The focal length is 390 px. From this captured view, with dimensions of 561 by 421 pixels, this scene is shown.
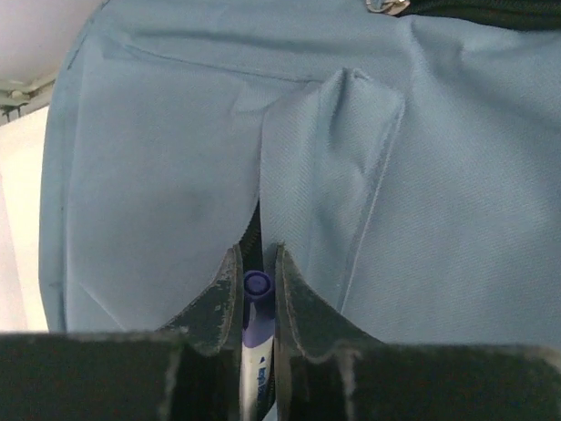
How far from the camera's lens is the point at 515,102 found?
0.13m

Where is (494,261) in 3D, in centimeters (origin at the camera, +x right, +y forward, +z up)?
(7.7, 14.4, -1.9)

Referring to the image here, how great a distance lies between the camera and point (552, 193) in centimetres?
13.0

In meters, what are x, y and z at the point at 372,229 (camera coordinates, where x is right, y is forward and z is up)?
(0.038, 0.166, -0.008)

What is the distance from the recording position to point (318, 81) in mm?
171

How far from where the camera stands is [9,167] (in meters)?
0.45

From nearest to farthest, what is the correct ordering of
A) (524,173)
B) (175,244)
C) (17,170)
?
1. (524,173)
2. (175,244)
3. (17,170)

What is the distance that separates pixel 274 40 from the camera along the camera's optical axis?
7.34 inches

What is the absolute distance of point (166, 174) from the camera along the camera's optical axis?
20.1 cm

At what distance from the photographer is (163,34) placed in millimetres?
221

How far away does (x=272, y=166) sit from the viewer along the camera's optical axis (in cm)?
14.6

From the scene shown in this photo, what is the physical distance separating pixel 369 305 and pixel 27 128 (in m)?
0.42

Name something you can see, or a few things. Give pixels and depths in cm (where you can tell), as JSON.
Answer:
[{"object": "narrow dark slit", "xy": [250, 232]}, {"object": "purple cap", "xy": [257, 308], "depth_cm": 12.2}]

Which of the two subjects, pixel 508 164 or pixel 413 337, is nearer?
pixel 508 164

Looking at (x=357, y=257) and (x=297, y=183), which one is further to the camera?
(x=357, y=257)

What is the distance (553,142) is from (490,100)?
0.081ft

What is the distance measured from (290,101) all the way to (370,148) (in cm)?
3.8

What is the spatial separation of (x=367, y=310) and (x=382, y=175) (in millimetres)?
59
